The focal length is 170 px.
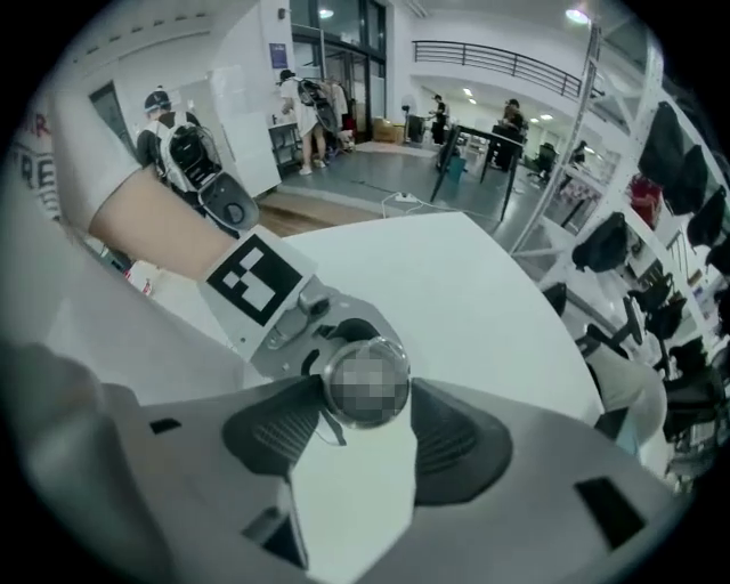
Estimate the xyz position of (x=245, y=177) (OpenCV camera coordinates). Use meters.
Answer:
(-1.497, -1.417, 1.617)

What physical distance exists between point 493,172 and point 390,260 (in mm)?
3959

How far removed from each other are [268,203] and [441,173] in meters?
2.00

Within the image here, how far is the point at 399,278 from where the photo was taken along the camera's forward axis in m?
0.32

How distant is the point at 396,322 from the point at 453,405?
0.20 metres

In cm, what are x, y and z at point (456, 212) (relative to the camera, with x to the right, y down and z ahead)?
(28.1, -25.1, 47.7)

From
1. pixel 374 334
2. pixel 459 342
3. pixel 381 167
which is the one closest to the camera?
pixel 374 334

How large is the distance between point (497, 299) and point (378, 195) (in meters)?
1.67

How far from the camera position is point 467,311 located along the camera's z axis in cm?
27.7

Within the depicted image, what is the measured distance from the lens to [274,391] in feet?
0.25

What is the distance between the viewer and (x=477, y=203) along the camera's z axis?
5.289ft

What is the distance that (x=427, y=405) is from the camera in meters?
0.09

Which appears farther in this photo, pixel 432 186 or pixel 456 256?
pixel 432 186

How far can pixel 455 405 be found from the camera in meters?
0.07

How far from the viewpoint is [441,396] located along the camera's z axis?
78mm

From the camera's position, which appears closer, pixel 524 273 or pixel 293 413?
pixel 293 413

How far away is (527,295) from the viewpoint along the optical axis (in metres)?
0.29

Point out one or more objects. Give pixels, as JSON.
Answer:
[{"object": "lid", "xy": [365, 382]}]
